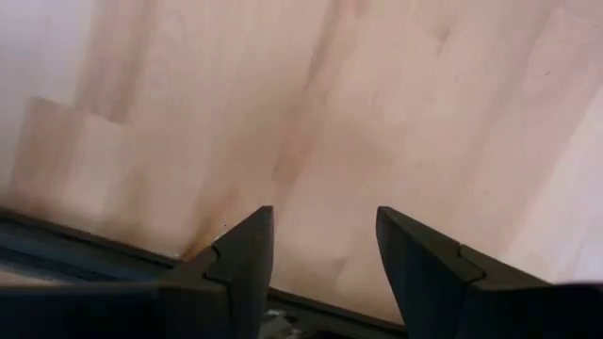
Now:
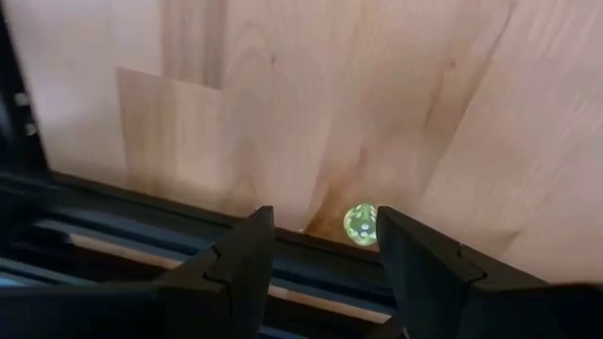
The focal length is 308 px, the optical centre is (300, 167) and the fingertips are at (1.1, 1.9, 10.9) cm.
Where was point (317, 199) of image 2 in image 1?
[191, 228]
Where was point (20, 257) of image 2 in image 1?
out of view
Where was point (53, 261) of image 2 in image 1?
out of view
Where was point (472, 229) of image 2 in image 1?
[314, 257]
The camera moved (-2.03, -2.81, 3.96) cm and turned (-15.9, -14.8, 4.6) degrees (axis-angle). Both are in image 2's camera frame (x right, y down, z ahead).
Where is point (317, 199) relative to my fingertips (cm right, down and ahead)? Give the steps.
Match in image 1: (191, 228)
Lens distortion: small
Corrected for the turn = (191, 228) rotated by (15.9, 14.8, -4.6) degrees = (278, 145)
Disparity in y = 145 - 199 = -54 px
Pixels from centre = 145 - 167 = -22 px
Depth = (focal length · move down - pixels from centre · move ahead) / disparity = (308 · (-2.81) - (-22) · 3.96) / (-54) = (-865.48 - (-87.12)) / (-54) = -778.36 / (-54) = 14.4 cm
Right of the camera = (x - centre x) · depth / focal length = (317 - 300) · 14.4 / 308 = 0.8 cm
Down from the camera = (y - centre y) · depth / focal length = (199 - 167) · 14.4 / 308 = 1.5 cm
Offset = (right, down, depth) - fingertips = (0.8, 1.5, 14.4) - (1.1, 1.9, 10.9) = (-0.3, -0.4, 3.5) cm
Between the fingers? no
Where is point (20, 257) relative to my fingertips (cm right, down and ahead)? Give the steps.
Match in image 1: out of view, so can't triangulate
Estimated depth ≈ 16.2 cm
Right of the camera ≈ -14.9 cm
Down from the camera ≈ 4.8 cm
Offset = (right, down, depth) - fingertips = (-14.9, 4.8, 16.2) - (1.1, 1.9, 10.9) = (-16.0, 2.9, 5.3) cm
Between the fingers? no
